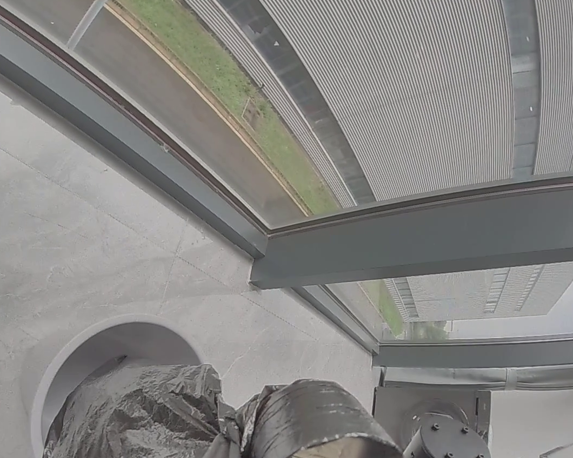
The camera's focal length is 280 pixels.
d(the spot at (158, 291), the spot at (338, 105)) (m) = 0.500
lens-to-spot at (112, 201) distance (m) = 0.472
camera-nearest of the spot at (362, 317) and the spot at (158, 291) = spot at (158, 291)
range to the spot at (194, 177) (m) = 0.613
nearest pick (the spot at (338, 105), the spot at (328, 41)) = spot at (328, 41)
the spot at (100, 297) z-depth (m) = 0.411
